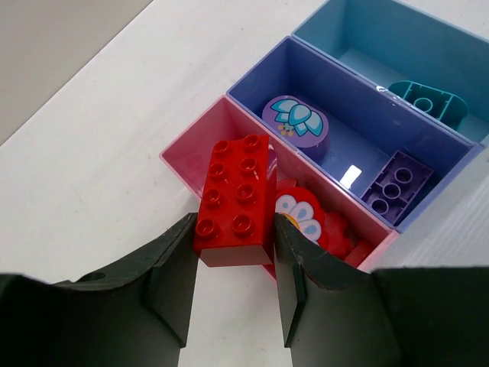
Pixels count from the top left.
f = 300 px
is the pink container seen at <225, 121> left of the jaws
=> yes
is the purple brick seen at <403, 177> left of the jaws
=> no
Check the distance from my fingertips to the red lego brick seen at <234, 218>.
=> 2.7 centimeters
would 5 centimeters of forward travel leave the gripper short of the purple brick seen at <403, 177>
=> yes
Give the along-axis distance from the fingertip plane to the pink container seen at <225, 121>.
=> 12.8 centimeters
